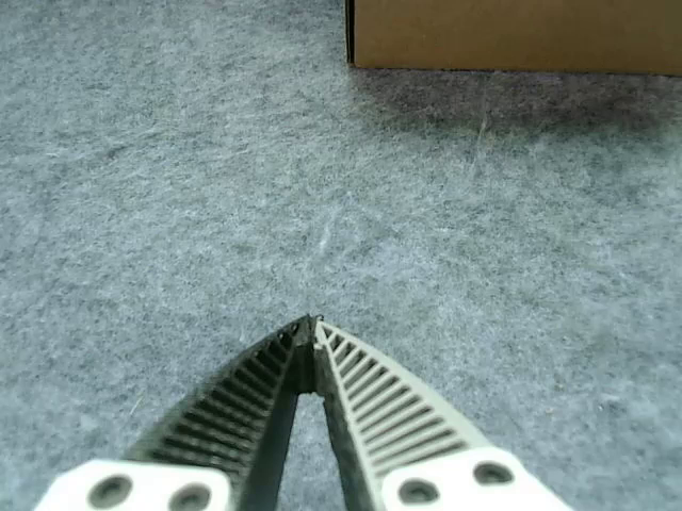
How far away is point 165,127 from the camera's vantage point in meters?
0.194

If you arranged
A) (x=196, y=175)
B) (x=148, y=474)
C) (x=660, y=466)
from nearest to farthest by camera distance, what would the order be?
(x=148, y=474) < (x=660, y=466) < (x=196, y=175)

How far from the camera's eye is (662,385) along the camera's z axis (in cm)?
15.3

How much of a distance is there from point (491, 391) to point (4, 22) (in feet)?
0.850

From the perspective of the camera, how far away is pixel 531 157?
0.183 metres

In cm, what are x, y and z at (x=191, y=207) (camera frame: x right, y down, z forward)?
(-5.6, -1.8, 18.1)

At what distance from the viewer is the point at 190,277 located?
6.74 inches

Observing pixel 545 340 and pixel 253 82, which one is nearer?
pixel 545 340

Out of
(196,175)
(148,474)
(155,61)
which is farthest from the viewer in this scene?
(155,61)

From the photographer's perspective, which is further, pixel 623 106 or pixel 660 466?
pixel 623 106

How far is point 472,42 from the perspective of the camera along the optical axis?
18.4 centimetres

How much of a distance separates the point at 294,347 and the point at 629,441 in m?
0.110

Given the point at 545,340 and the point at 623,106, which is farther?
the point at 623,106

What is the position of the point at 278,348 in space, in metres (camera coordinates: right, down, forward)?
(-0.015, 0.022, 0.116)

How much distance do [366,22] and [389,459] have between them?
0.502 ft

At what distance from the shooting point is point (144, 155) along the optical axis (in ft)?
0.621

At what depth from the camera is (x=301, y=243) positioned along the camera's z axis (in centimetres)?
17.4

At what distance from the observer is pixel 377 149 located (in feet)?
0.612

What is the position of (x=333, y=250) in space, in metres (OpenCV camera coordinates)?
(-0.003, -0.002, 0.173)

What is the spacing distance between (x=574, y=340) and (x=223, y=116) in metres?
0.154

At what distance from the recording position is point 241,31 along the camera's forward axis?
8.25 inches

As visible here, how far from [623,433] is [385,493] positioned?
0.371 feet

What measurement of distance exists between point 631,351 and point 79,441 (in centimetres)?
18.0
